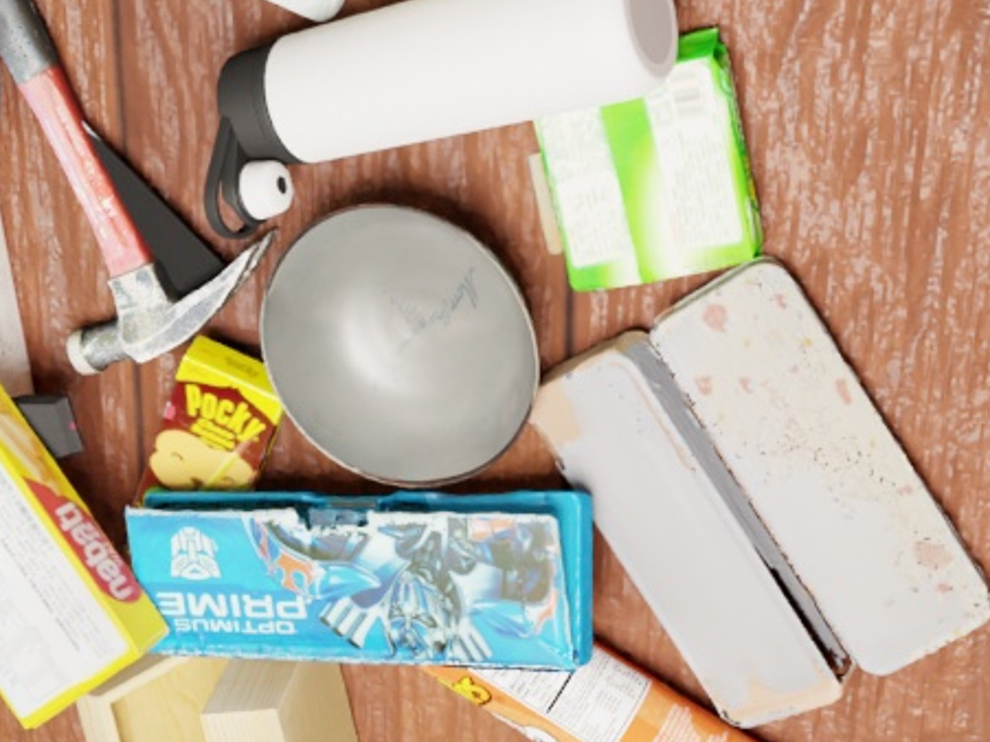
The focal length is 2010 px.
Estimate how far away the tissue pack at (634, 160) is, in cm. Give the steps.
Opposite edges: (683, 34), (729, 268)
Physical span ~ 11.4 cm
Apparent span = sqrt((729 - 683)**2 + (268 - 34)**2) = 238 px
Distance = focal length * physical span / apparent span = 2010 * 11.4 / 238 = 96.3 cm
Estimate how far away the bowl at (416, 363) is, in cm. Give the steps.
Opposite edges: (398, 205), (400, 486)
Physical span ~ 14.4 cm
Apparent span = sqrt((400 - 398)**2 + (486 - 205)**2) = 281 px
Distance = focal length * physical span / apparent span = 2010 * 14.4 / 281 = 103.0 cm
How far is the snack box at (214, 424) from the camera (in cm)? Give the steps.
Opposite edges: (220, 340), (170, 492)
Physical span ~ 8.9 cm
Apparent span = sqrt((220 - 170)**2 + (492 - 340)**2) = 160 px
Distance = focal length * physical span / apparent span = 2010 * 8.9 / 160 = 111.8 cm
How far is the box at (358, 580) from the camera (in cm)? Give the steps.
Opposite edges: (136, 577), (592, 577)
Physical span ~ 23.6 cm
Apparent span = 592 - 136 = 456 px
Distance = focal length * physical span / apparent span = 2010 * 23.6 / 456 = 104.0 cm
